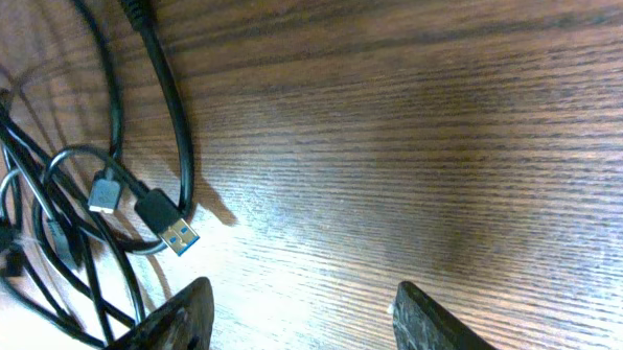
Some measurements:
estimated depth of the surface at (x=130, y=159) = 7.0 inches
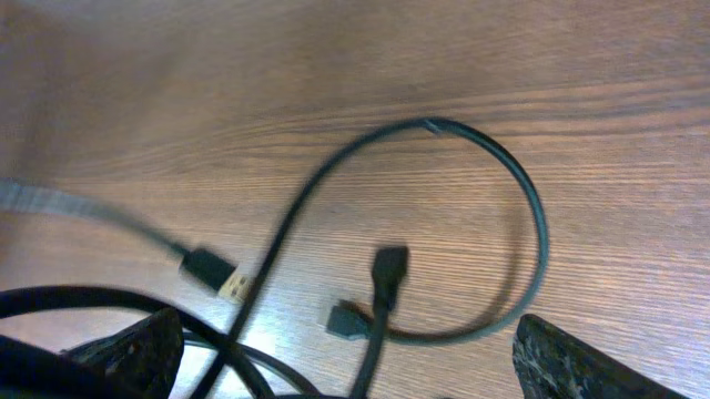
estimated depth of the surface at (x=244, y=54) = 14.1 inches
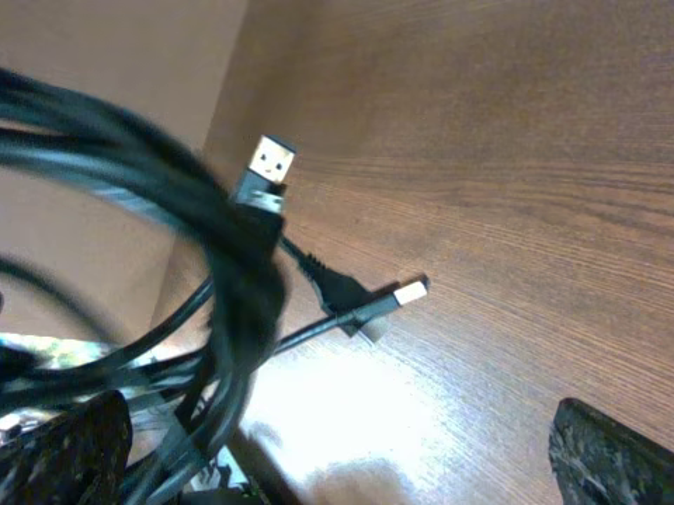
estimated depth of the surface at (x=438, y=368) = 13.3 inches
